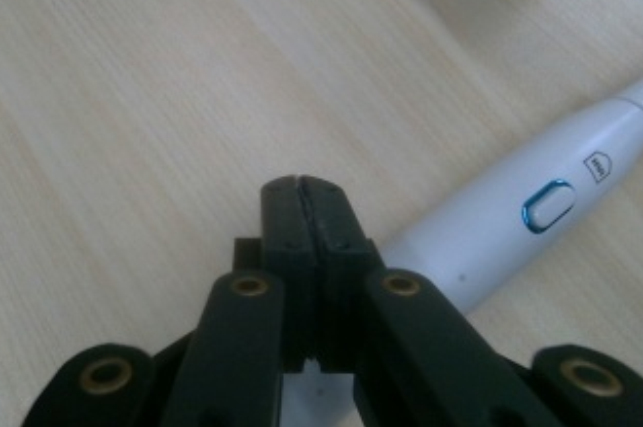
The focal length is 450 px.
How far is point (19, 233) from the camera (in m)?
0.125
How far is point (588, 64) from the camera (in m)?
0.144
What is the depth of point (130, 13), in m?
0.148
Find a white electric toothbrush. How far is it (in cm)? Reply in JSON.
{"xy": [541, 218], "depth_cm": 10.4}
